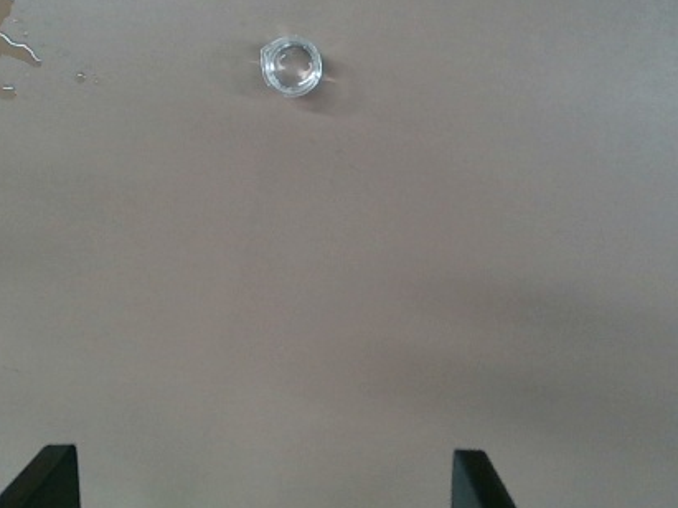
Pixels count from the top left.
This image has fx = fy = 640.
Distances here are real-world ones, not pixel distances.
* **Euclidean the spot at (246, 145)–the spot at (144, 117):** 9.9 cm.
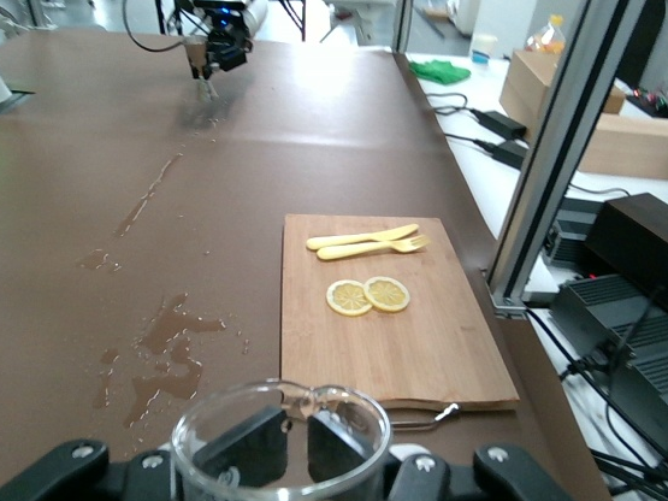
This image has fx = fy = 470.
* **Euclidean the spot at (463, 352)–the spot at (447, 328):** 3.8 cm.
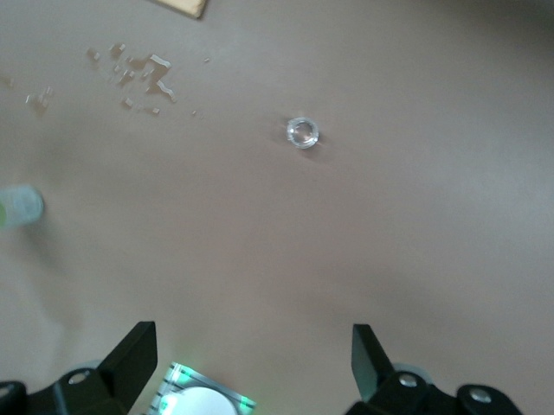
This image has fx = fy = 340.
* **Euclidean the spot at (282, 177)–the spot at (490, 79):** 37.7 cm.
